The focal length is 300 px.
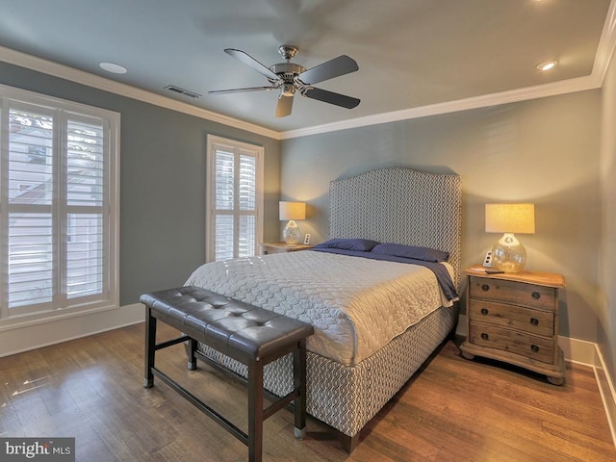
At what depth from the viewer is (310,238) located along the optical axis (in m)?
4.87

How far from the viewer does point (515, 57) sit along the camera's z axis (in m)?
2.44

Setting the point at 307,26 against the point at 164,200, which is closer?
the point at 307,26

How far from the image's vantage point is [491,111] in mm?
3254

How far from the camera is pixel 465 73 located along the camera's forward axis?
2.75 m

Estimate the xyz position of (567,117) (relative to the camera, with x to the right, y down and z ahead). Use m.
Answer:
(2.45, -1.07, 2.87)

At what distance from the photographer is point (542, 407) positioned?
2141 millimetres

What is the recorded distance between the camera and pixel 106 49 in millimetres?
2521

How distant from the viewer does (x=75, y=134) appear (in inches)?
118

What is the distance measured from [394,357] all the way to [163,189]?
3.21m

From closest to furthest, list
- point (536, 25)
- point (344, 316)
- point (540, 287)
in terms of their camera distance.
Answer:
point (344, 316)
point (536, 25)
point (540, 287)

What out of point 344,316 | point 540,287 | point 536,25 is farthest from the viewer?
point 540,287

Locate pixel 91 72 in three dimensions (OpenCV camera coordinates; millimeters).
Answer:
(-2139, -1567, 3010)

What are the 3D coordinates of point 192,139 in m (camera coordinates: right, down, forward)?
(-1.52, -1.21, 4.01)

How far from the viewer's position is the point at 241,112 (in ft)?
13.4

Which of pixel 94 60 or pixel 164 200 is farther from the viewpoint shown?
pixel 164 200

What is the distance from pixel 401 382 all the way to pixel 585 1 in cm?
266

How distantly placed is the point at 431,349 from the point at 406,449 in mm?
1162

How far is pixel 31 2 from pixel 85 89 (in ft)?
3.95

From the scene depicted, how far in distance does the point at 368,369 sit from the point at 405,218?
2365 mm

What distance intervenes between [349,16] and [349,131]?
2386 mm

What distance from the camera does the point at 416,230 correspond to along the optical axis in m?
3.66

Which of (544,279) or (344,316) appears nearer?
(344,316)
